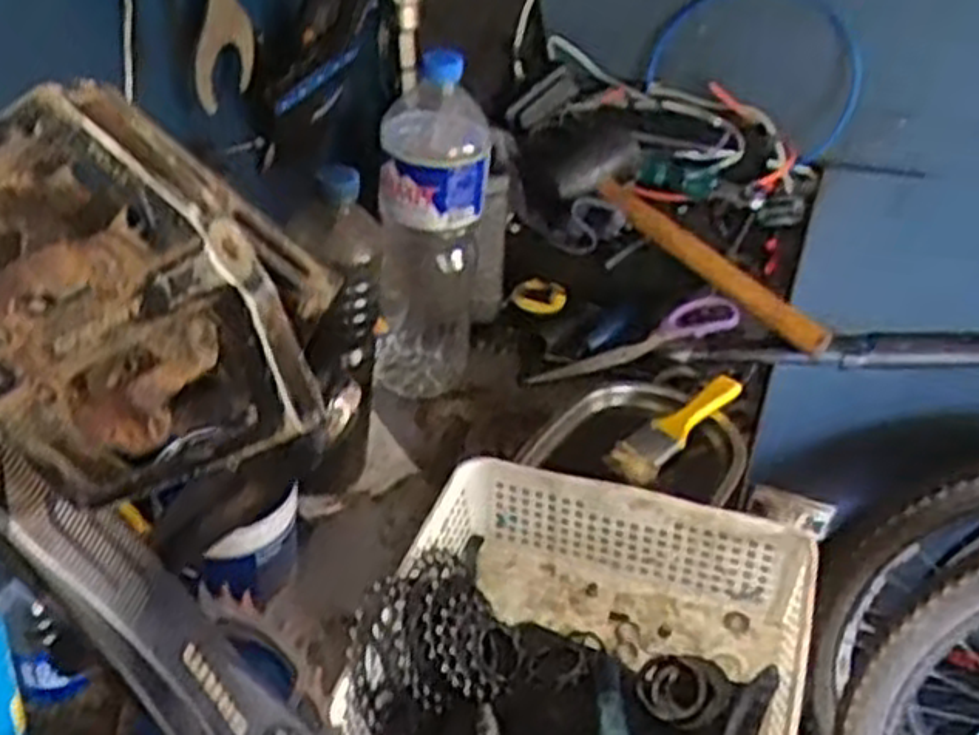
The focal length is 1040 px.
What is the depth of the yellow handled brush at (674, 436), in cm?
88.7
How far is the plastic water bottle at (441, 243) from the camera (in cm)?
89.9
